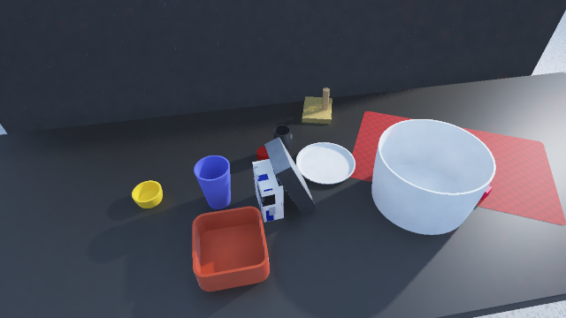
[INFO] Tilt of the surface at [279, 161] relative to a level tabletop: 22°
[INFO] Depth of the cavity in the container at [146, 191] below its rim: 2 cm
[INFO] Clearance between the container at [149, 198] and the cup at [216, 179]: 9 cm
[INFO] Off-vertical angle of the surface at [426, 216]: 3°
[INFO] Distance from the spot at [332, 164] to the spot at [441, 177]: 24 cm
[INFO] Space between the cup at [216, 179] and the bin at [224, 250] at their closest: 4 cm
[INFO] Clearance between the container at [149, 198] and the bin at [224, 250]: 12 cm
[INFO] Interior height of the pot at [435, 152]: 12 cm
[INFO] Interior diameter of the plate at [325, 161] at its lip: 13 cm
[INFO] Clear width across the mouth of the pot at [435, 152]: 20 cm
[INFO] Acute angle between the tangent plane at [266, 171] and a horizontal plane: 0°
